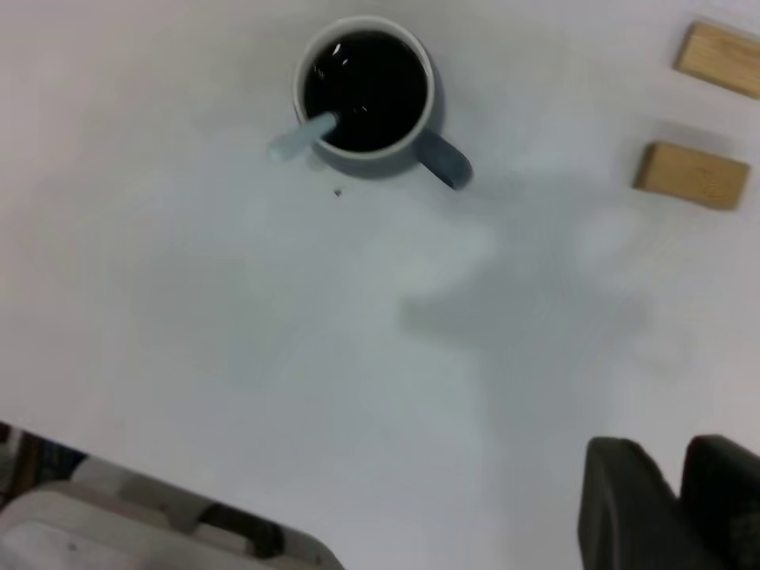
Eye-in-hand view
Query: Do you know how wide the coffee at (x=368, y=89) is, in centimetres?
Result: 7.0
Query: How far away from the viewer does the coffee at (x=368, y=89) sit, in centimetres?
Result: 43.9
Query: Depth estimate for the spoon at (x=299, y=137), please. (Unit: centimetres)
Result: 42.0
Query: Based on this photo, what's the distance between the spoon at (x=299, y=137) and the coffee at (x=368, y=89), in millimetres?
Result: 55
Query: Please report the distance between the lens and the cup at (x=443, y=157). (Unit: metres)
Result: 0.409
